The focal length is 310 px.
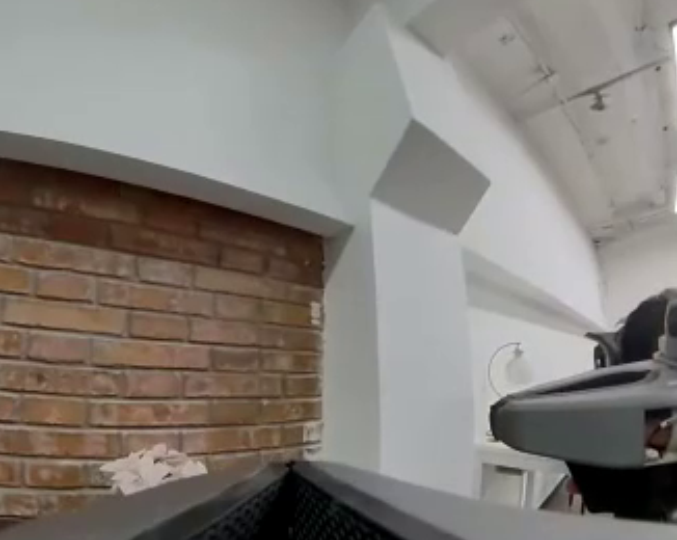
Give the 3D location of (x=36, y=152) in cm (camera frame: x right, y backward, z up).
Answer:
(-52.6, -39.4, 23.0)

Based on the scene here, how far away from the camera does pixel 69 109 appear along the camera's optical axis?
409mm

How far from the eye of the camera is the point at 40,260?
1.402 feet

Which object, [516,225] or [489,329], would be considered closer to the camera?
[489,329]

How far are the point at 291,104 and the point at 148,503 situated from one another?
88.0cm

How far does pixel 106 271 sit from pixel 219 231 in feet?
0.877

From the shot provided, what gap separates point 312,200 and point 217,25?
55.3cm

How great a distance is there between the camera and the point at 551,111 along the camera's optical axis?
242.1 cm

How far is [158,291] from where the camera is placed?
0.569 meters

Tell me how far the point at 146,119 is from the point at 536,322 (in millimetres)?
2426

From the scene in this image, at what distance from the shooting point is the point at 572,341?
2.762 metres

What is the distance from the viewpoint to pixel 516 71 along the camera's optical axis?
6.898 feet

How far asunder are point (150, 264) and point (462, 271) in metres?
0.886

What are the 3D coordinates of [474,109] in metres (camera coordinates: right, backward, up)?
(0.868, -1.850, 1.012)

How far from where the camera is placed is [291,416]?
691 millimetres

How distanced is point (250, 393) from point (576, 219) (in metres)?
4.391

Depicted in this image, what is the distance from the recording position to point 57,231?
1.504 feet

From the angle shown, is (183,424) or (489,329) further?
(489,329)

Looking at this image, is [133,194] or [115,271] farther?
[133,194]

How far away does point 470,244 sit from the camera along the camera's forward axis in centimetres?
116.9

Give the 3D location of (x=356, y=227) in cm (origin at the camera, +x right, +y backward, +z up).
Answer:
(4.5, -79.6, 10.8)

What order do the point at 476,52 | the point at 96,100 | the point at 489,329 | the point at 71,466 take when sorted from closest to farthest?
the point at 71,466, the point at 96,100, the point at 489,329, the point at 476,52

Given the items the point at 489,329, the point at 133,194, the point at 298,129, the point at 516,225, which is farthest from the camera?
the point at 516,225
